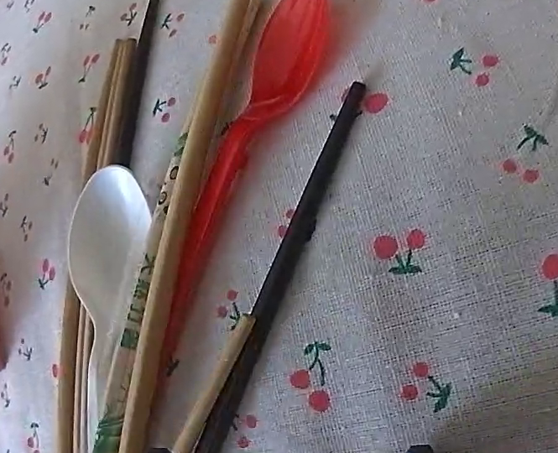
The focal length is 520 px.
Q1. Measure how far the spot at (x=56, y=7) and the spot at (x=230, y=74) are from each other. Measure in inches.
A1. Roughly 6.3 inches.

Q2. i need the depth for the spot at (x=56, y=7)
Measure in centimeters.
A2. 25.5 centimeters.

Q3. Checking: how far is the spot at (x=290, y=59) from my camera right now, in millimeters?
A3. Around 149 millimeters.

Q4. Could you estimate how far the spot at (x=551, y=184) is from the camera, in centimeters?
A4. The depth is 11.0 centimeters.

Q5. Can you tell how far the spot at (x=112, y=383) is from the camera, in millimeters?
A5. I'd estimate 158 millimeters.

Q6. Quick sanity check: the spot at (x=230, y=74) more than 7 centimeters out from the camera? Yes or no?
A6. yes

